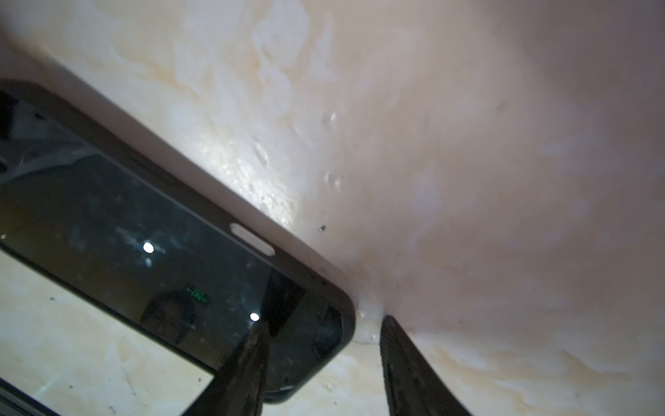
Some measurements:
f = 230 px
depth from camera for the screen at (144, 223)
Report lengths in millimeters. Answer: Approx. 88 millimeters.
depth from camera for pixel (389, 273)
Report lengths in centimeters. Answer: Approx. 8.9 centimeters.
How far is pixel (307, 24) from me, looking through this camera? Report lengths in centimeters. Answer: Approx. 6.5 centimeters.
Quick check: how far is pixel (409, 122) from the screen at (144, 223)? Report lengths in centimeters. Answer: Approx. 10.0 centimeters.
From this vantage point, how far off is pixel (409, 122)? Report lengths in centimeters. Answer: Approx. 7.0 centimeters.
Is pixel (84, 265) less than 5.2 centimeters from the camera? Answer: No.
